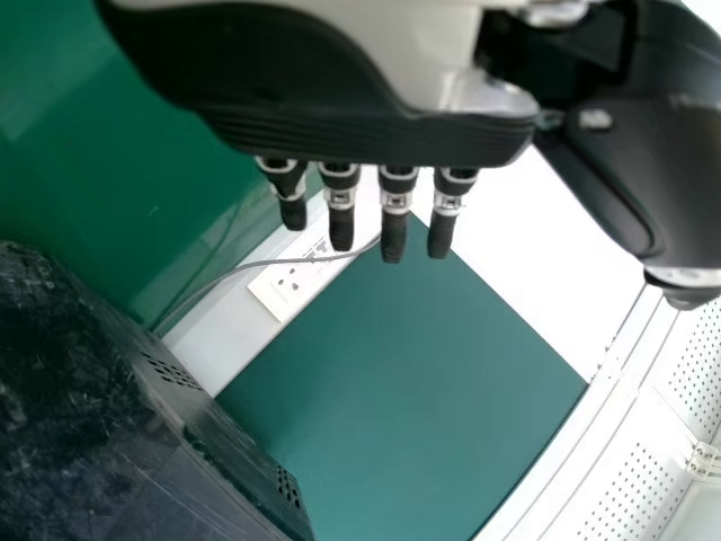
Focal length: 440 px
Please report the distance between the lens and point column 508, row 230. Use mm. Approx. 658 mm
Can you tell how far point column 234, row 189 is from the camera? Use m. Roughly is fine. Approx. 0.40 m
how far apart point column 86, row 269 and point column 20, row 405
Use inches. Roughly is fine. Approx. 7 in
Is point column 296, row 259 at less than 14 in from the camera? No
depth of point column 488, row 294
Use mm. Approx. 627 mm
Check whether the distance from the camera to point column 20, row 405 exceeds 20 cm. No
